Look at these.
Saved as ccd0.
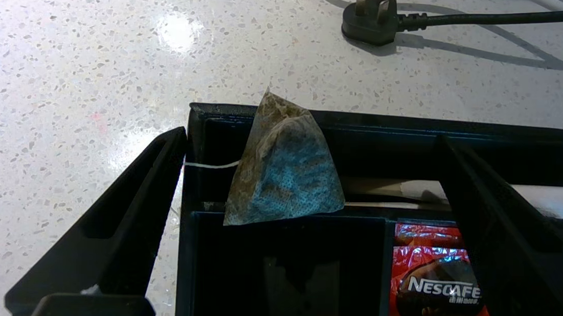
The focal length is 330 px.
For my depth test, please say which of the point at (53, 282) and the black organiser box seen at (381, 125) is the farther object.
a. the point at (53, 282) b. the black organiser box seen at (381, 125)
b.
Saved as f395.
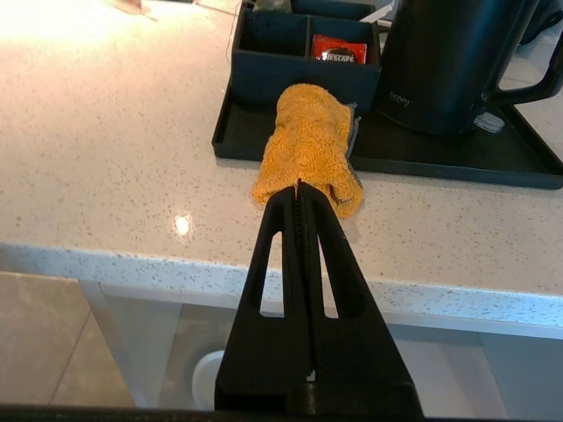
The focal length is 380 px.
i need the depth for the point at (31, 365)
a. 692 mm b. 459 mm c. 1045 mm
c.
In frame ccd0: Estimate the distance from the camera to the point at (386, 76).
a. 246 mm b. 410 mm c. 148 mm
a.
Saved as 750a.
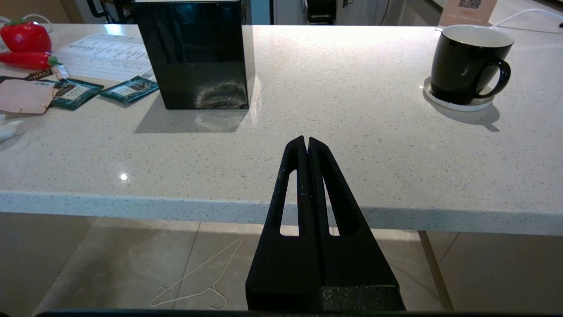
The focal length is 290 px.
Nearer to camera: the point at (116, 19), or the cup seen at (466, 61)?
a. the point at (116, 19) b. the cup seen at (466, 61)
b.
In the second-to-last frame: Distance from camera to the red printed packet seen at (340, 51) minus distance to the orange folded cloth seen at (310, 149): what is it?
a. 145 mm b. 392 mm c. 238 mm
a.
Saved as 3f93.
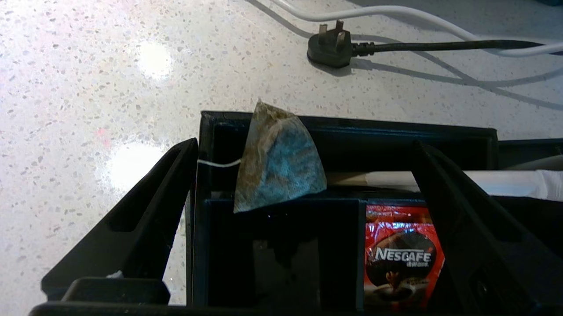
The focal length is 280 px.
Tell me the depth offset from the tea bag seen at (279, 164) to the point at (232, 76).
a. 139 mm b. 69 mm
a.
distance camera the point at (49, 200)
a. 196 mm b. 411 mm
a.
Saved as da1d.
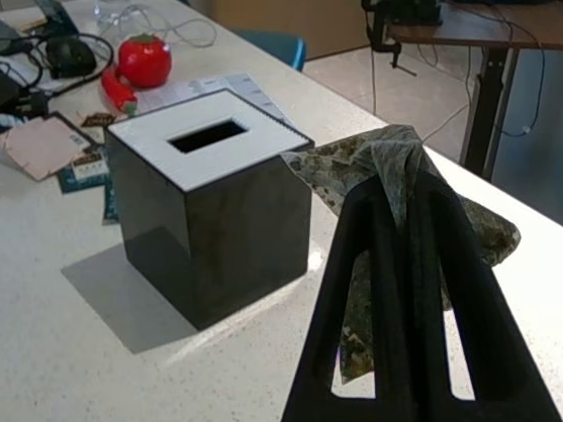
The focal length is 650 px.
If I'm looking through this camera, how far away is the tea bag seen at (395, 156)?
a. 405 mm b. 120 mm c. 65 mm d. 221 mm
b.
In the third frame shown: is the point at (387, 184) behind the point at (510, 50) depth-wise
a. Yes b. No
b.
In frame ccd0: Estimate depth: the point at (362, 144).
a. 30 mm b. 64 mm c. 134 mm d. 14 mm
c.
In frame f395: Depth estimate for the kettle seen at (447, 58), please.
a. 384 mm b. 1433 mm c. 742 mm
a.
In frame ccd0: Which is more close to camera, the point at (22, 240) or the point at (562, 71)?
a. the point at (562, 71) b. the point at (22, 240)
b.
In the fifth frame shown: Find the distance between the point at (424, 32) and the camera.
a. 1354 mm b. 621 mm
a.
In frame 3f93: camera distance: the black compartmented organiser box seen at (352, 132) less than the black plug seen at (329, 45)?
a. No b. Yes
b.
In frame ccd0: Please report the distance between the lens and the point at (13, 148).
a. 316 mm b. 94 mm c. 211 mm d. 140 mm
c.
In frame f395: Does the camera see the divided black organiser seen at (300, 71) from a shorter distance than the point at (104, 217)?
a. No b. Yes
a.
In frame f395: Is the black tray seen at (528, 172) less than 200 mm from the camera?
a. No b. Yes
a.
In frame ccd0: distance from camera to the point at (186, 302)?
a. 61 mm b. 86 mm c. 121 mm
c.
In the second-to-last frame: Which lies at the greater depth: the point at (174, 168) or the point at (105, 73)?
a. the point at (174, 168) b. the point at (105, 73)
b.
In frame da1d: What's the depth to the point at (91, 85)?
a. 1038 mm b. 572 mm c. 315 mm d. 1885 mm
a.
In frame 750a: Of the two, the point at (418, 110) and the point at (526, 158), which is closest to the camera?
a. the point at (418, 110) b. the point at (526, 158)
b.
